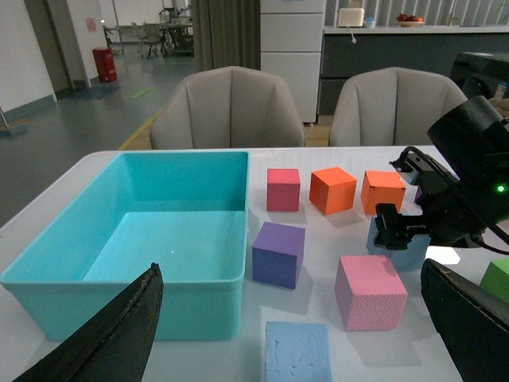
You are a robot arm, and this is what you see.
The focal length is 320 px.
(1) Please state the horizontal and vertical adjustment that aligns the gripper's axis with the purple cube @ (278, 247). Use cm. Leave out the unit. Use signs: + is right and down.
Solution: (2.2, 18.7)
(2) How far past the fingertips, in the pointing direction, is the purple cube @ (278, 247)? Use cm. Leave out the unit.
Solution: 23.7
